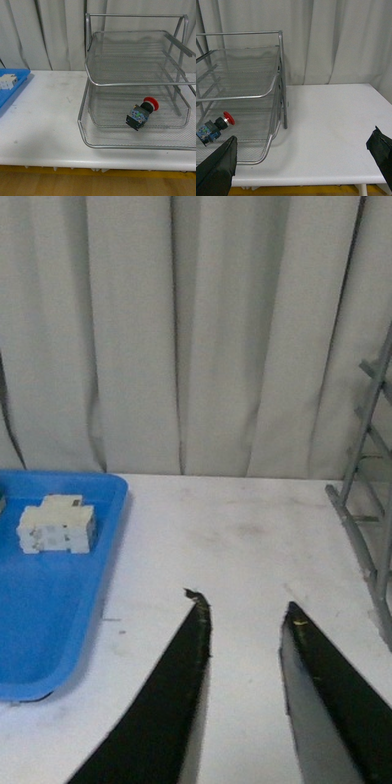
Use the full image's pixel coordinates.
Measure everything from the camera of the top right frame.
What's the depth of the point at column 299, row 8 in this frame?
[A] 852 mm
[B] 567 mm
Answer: [B] 567 mm
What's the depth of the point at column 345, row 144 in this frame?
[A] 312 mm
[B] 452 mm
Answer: [B] 452 mm
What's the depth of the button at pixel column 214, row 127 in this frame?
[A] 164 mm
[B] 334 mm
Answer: [B] 334 mm
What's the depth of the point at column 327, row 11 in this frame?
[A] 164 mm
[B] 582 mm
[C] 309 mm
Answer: [B] 582 mm
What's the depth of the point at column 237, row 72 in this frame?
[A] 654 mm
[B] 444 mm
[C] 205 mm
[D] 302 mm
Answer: [A] 654 mm
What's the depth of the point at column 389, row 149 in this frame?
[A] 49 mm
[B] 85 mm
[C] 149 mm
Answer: [B] 85 mm
